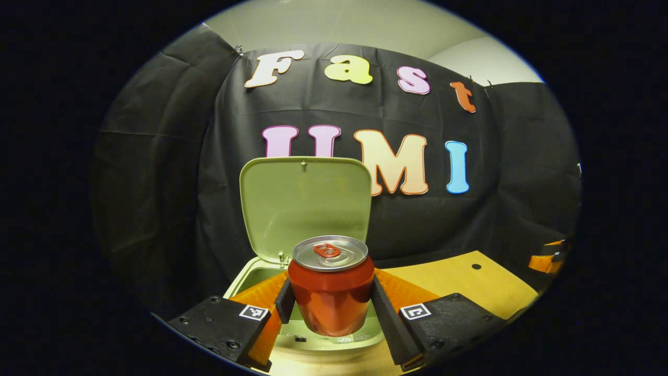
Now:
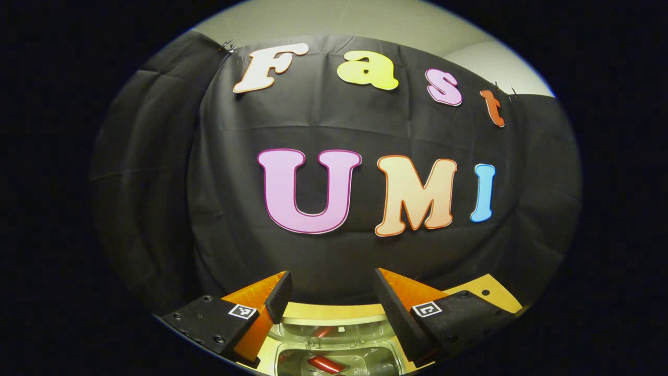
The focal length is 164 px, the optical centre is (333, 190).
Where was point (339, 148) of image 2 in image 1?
[324, 123]
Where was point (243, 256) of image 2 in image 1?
[241, 221]
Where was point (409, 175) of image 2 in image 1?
[382, 145]
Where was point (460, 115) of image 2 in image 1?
[428, 101]
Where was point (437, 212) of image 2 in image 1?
[411, 179]
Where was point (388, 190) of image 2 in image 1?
[364, 156]
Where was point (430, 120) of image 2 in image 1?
[400, 105]
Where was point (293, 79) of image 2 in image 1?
[291, 77]
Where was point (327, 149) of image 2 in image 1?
[315, 125]
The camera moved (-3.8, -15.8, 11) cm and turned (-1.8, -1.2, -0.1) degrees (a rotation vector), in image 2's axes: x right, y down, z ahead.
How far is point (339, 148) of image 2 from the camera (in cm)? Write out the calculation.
Same point in image 1: (324, 123)
Lens distortion: too large to triangulate
Depth ≈ 44.8 cm
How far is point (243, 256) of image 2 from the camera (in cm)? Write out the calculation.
Same point in image 1: (241, 221)
Lens distortion: too large to triangulate
Depth ≈ 52.2 cm
